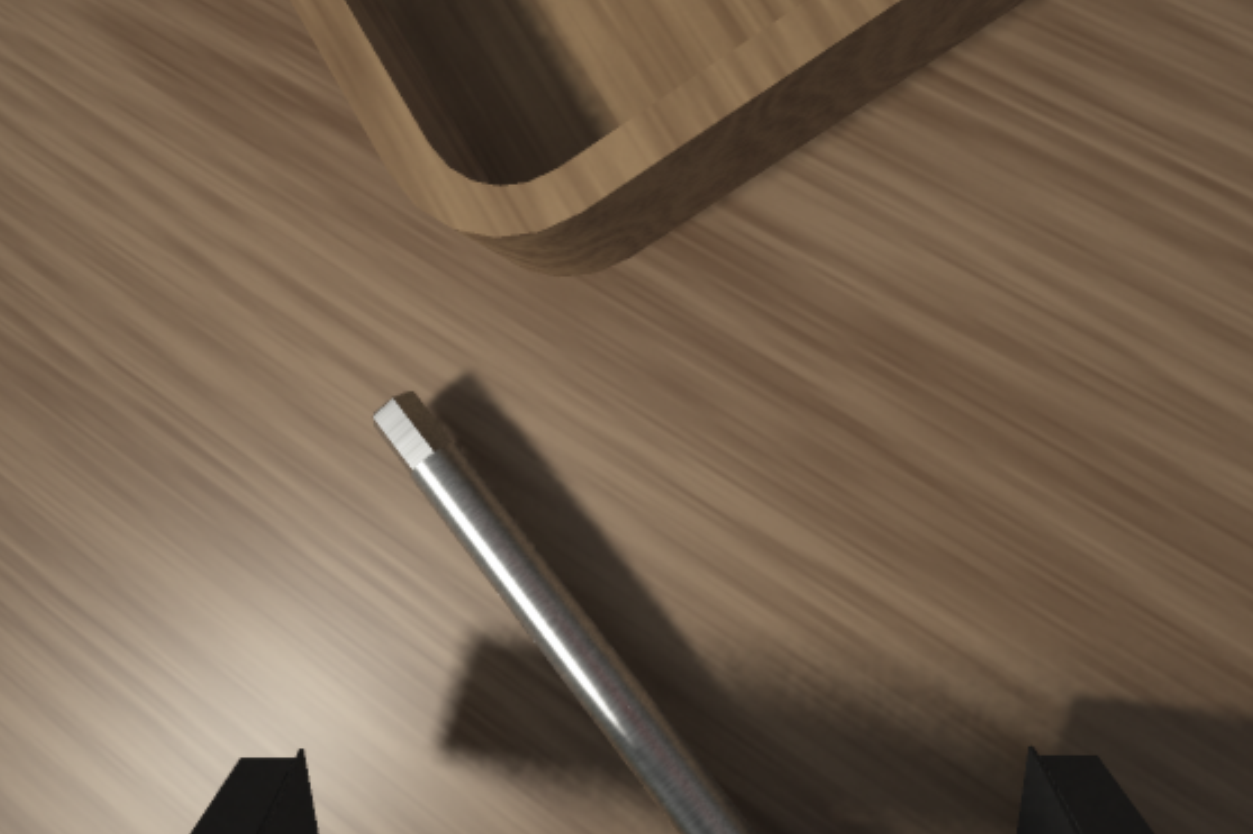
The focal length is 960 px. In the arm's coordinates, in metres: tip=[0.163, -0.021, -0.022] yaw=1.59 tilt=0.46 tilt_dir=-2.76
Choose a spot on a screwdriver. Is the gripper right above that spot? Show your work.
Screwdriver: pixel (592, 666)
Spot straight below the gripper: (665, 791)
Gap right in the image: about -0.009 m
Gap up in the image: about 0.015 m
Image right, in the arm's axes = (cos(yaw), sin(yaw)) = (cos(1.59), sin(1.59)) = (-0.019, 1.000)
Image up, in the arm's axes = (-sin(yaw), cos(yaw)) = (-1.000, -0.019)
Move = gap right * image right + gap up * image up = -0.009 * (-0.019, 1.000) + 0.015 * (-1.000, -0.019) = (-0.015, -0.009) m
Goal = tip + move = (0.163, -0.021) + (-0.015, -0.009) = (0.148, -0.030) m
Length of the move = sqrt((-0.015)^2 + (-0.009)^2) = 0.017 m
Lined up (within 0.02 m)? 0.017 < 0.02, so yes
